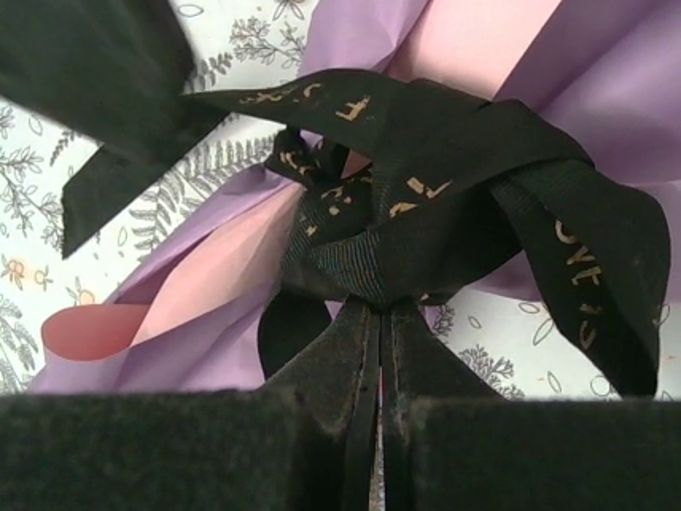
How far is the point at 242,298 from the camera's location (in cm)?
19.4

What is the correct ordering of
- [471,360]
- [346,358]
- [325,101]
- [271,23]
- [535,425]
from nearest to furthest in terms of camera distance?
[535,425] < [346,358] < [325,101] < [471,360] < [271,23]

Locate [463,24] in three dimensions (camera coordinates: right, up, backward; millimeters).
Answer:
(34, 64, -166)

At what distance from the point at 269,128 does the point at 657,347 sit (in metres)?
0.163

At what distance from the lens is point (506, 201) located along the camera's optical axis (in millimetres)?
131

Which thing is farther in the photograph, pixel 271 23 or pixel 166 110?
pixel 271 23

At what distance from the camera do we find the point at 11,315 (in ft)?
0.981

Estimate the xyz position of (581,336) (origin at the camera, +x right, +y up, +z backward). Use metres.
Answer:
(0.055, -0.019, -0.140)

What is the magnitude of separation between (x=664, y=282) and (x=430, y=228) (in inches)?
2.45

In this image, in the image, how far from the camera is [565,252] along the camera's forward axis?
0.434ft

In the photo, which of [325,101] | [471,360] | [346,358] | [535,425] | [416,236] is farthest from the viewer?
[471,360]

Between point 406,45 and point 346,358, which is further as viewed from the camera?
point 406,45

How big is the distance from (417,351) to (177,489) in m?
0.069

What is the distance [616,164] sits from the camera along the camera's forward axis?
16.6 cm

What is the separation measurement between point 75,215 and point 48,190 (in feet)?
0.065

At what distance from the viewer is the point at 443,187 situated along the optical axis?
0.434 feet

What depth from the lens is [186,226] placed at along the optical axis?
0.202 meters

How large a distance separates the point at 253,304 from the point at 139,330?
36 mm

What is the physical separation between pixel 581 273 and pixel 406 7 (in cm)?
9.3

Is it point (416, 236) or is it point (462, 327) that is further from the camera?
point (462, 327)

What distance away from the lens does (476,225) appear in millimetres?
135

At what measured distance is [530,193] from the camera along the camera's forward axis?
0.129m

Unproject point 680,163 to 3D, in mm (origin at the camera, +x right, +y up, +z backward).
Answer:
(91, 25, -159)
